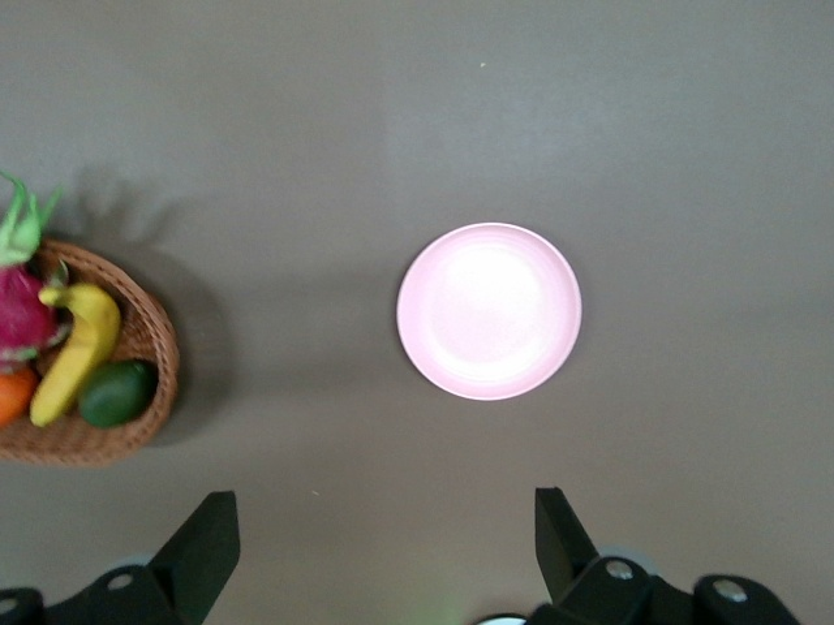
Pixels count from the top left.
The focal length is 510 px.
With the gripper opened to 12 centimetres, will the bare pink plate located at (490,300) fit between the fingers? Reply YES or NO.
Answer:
NO.
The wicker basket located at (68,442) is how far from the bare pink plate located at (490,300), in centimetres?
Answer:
Close to 49.9 centimetres.
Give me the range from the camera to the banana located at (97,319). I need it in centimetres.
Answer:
Close to 50.9 centimetres.
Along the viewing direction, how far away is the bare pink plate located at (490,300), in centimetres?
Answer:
I'd estimate 56.0 centimetres.
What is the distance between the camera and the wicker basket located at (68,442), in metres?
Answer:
Its depth is about 0.560 metres.
